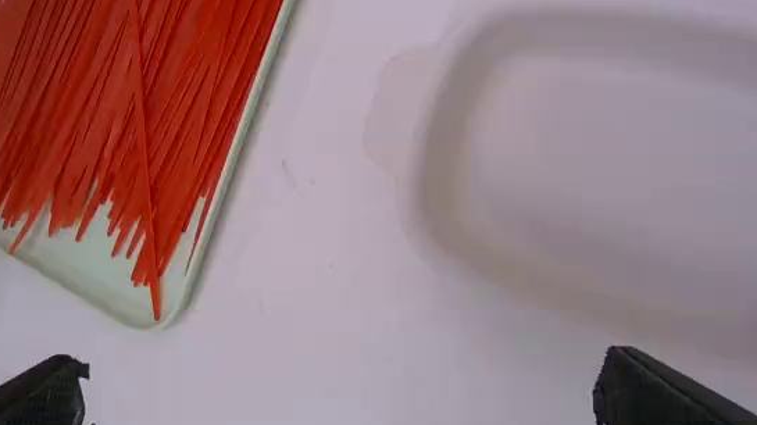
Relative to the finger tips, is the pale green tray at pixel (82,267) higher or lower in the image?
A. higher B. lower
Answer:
A
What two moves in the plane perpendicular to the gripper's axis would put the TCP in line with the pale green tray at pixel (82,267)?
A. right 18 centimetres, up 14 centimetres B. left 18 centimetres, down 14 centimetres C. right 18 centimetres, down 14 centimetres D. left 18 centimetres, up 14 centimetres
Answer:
B
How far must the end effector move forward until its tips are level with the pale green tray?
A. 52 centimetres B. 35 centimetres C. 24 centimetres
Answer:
C
